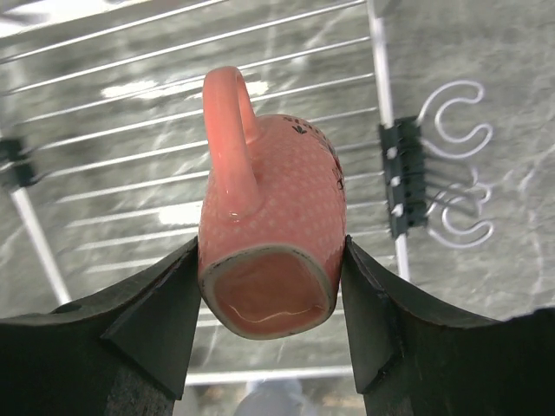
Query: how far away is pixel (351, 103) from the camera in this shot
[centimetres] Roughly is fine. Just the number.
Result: 29
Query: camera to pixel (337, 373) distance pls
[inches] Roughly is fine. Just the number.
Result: 15
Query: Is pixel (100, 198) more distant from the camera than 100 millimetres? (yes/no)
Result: Yes.
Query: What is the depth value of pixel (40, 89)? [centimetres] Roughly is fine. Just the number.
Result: 32
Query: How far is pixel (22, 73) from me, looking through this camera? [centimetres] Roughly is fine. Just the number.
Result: 31
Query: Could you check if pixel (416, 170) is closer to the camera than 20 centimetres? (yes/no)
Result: No.
